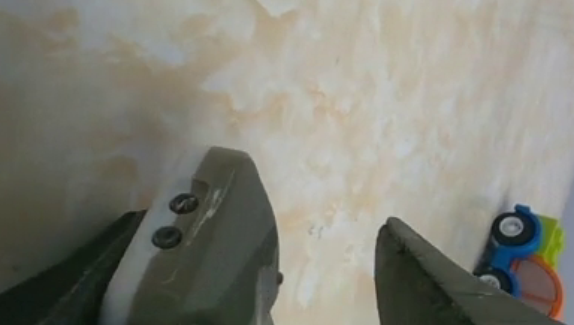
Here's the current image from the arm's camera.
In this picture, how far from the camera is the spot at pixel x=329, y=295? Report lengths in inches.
10.0 in

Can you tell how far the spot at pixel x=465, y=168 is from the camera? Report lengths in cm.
37.0 cm

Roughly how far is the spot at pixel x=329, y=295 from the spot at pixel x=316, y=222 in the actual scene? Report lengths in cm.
4.0 cm

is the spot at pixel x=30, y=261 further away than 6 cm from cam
yep

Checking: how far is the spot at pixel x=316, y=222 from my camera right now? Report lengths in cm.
23.0 cm

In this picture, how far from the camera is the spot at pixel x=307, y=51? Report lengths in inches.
7.8 in

